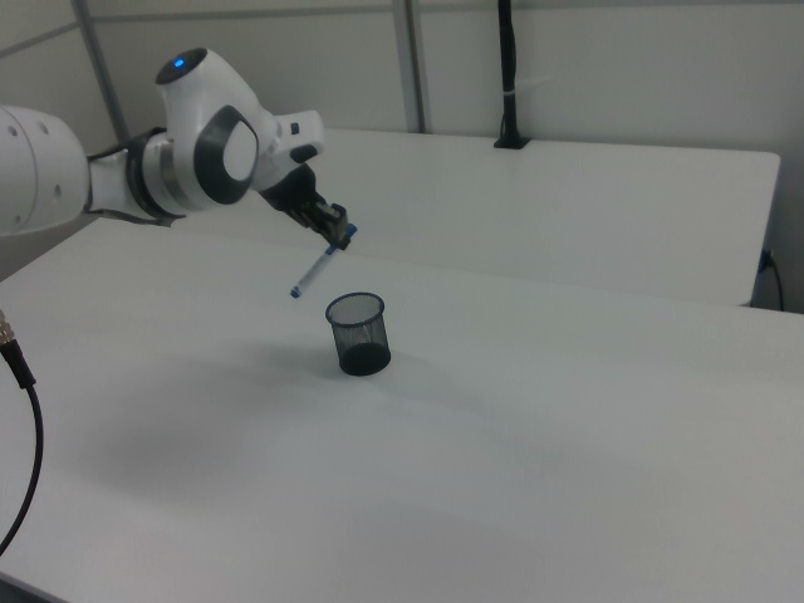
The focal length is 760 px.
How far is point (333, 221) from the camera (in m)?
1.02
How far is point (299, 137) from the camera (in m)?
0.94
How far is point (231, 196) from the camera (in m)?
0.85
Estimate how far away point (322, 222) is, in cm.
106.3
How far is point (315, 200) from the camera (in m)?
1.02
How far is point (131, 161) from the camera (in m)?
0.86
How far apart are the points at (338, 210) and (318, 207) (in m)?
0.03
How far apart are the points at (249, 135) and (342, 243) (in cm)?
26.8
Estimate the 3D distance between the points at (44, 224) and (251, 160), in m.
0.27
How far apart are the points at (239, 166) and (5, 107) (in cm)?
26.4
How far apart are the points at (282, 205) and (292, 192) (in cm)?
2.5
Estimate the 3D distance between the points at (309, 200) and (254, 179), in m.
0.09
